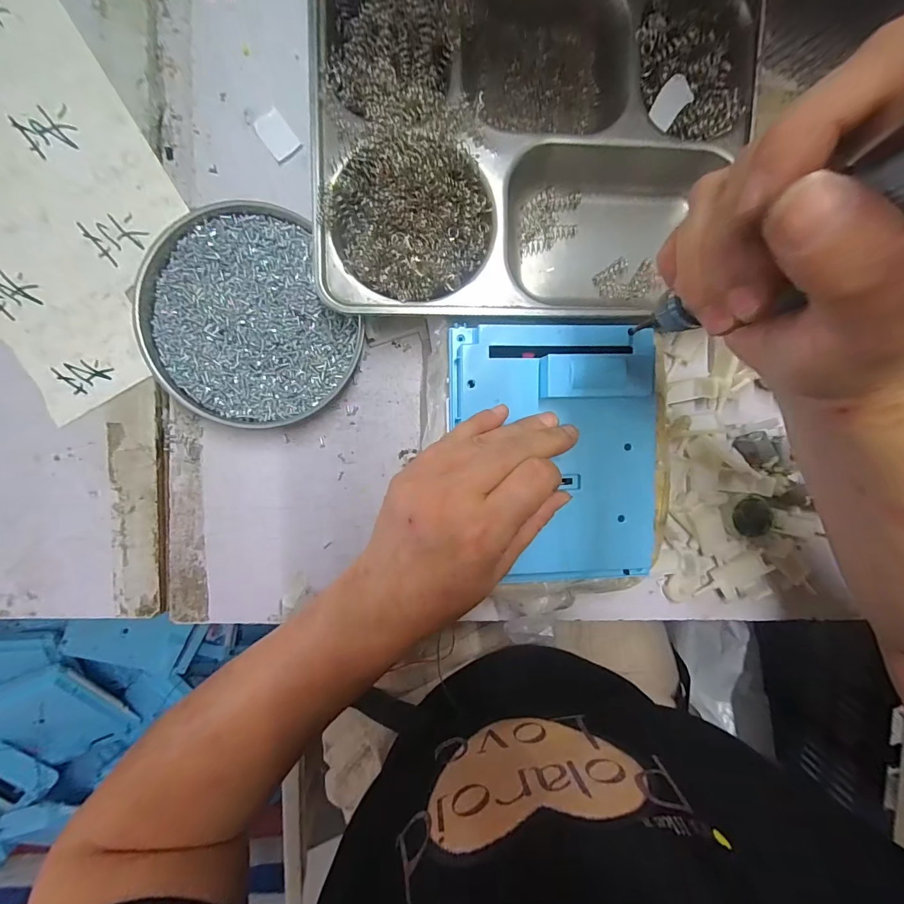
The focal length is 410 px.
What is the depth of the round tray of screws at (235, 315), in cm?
27.1
